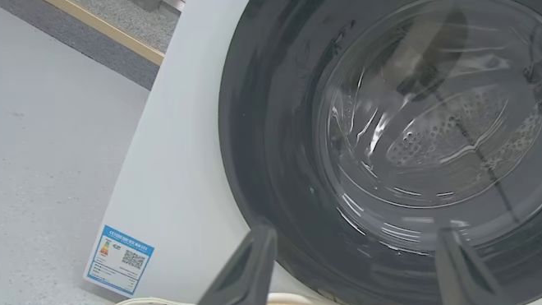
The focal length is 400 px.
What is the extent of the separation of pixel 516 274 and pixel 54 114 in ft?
3.132

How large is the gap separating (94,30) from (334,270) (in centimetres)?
107.1

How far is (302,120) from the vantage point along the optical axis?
0.460 m

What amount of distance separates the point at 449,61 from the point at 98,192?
0.687 m

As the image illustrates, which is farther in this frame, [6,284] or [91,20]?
[91,20]

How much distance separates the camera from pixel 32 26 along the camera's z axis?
125.6 centimetres

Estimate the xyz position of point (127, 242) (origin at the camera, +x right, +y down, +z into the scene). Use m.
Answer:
(-0.189, 0.122, 0.594)

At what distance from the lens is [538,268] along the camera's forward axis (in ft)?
1.450

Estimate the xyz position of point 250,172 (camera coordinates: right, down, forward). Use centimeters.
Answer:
(-2.3, 2.3, 46.6)

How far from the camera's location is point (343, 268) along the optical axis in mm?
498

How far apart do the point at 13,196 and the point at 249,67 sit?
1.805ft

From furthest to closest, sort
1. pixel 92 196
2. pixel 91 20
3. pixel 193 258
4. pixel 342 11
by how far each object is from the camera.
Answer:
1. pixel 91 20
2. pixel 92 196
3. pixel 193 258
4. pixel 342 11

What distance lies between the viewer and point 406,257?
49.7cm

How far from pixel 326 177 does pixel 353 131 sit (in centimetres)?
6.4

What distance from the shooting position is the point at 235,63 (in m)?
0.422

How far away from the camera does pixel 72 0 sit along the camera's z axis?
1255 millimetres

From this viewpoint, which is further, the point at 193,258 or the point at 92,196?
the point at 92,196

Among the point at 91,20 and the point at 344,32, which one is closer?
the point at 344,32

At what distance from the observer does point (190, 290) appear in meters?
0.615

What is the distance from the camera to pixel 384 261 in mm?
495

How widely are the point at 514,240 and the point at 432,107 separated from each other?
0.198m

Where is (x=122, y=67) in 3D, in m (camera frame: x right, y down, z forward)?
(-0.409, -0.236, 1.302)

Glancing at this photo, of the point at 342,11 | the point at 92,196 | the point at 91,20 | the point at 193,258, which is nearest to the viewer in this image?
the point at 342,11
